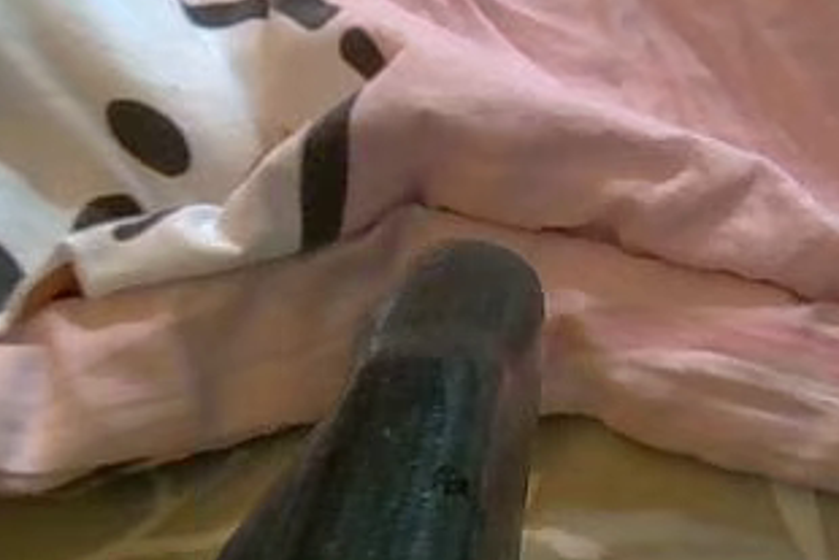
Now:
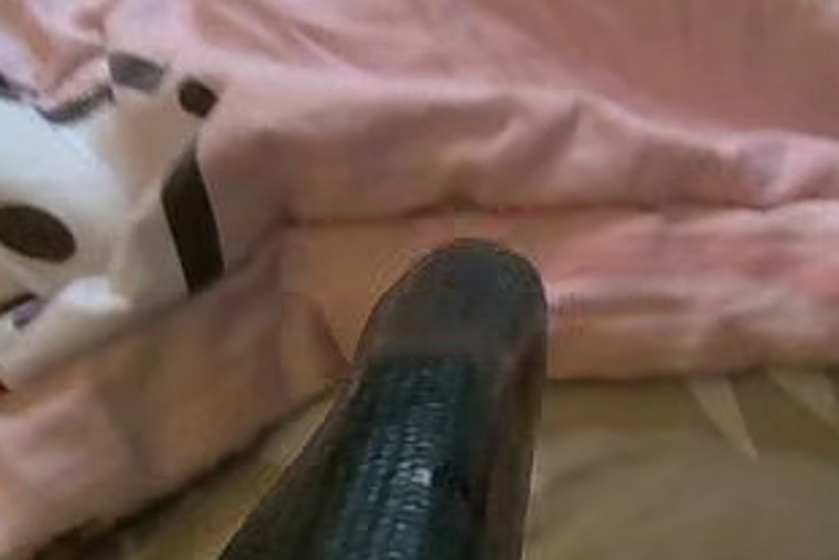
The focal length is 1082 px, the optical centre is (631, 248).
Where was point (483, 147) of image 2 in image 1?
[649, 188]
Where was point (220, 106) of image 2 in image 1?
[388, 72]
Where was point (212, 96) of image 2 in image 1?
[380, 57]
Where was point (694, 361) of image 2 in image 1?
[806, 472]
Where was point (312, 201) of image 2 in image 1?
[451, 190]
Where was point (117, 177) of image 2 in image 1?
[248, 100]
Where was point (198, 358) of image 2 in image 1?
[290, 320]
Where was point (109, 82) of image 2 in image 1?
[266, 0]
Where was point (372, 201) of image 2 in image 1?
[513, 209]
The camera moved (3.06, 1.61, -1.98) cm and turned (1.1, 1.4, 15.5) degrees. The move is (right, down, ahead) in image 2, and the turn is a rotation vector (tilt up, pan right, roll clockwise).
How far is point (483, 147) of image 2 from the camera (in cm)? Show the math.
Match in image 1: (649, 188)
Lens distortion: small
With the camera's turn undone = (649, 188) rotated by (-1.1, -1.4, -15.5) degrees = (609, 209)
Shift in x = 609 - 483 = 126 px
Pixels from centre = 609 - 631 = -22 px
Depth = (focal length * move right - pixels from centre * move ahead) / shift = (1082 * 3.06 - (-22) * (-1.98)) / 126 = (3310.92 - 43.56) / 126 = 3267.36 / 126 = 25.9 cm
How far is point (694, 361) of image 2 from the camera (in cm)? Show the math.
Match in image 1: (806, 472)
Lens distortion: small
With the camera's turn undone = (806, 472) rotated by (-1.1, -1.4, -15.5) degrees = (836, 441)
Shift in x = 836 - 694 = 142 px
Pixels from centre = 836 - 631 = 205 px
Depth = (focal length * move right - pixels from centre * move ahead) / shift = (1082 * 3.06 - 205 * (-1.98)) / 142 = (3310.92 - (-405.9)) / 142 = 3716.82 / 142 = 26.2 cm
